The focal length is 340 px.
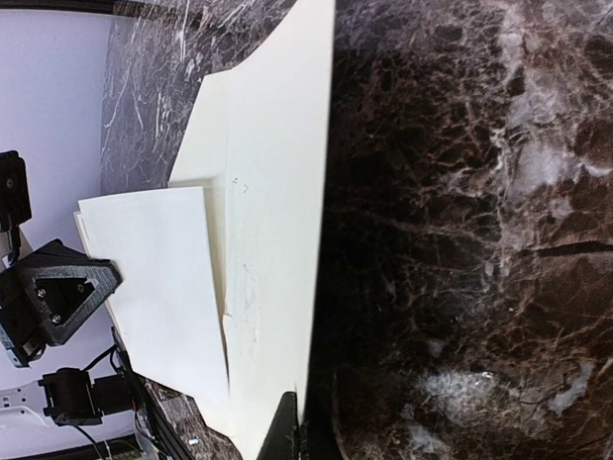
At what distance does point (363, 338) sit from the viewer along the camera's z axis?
100 mm

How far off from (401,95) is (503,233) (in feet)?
0.146

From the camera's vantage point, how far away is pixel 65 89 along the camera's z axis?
53.5 centimetres

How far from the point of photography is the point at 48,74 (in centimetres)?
50.7

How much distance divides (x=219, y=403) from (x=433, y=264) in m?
0.165

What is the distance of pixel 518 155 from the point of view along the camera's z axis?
0.063 m

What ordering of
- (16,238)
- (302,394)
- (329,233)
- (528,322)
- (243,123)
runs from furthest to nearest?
1. (16,238)
2. (243,123)
3. (329,233)
4. (302,394)
5. (528,322)

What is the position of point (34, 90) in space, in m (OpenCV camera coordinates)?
(-0.550, -0.285, 0.492)

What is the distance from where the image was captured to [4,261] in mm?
178

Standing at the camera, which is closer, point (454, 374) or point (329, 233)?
point (454, 374)

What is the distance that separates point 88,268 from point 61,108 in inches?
22.35

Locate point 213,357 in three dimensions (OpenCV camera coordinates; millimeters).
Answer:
(-52, 72, 178)

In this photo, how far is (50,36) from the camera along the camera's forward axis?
1.633ft

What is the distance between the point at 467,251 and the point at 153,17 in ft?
1.136

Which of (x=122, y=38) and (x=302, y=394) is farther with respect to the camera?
(x=122, y=38)

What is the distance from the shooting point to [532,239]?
0.202 ft

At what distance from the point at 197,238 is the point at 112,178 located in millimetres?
370

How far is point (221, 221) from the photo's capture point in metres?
0.156

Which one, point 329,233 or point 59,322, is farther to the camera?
point 59,322

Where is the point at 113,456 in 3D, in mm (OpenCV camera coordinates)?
(-448, 530, 579)

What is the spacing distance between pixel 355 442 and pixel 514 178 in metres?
0.101

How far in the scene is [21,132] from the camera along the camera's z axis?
18.98 inches

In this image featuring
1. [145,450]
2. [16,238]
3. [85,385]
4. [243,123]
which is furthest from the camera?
[145,450]
